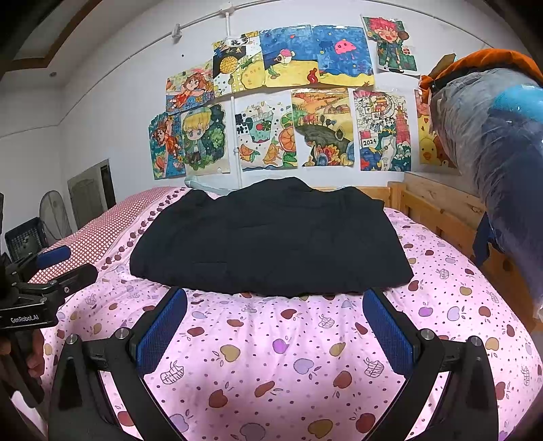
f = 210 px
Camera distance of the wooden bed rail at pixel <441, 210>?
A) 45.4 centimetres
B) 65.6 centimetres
A) 45.4 centimetres
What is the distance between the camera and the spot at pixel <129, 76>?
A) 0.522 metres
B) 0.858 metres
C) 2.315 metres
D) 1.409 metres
B) 0.858 metres
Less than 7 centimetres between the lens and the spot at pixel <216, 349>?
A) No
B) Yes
A) No
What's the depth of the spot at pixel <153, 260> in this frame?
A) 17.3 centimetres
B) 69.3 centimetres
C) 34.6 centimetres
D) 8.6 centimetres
C) 34.6 centimetres
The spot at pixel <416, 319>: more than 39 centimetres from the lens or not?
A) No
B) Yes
A) No
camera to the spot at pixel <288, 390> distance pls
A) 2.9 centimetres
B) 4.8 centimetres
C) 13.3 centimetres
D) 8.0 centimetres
C) 13.3 centimetres
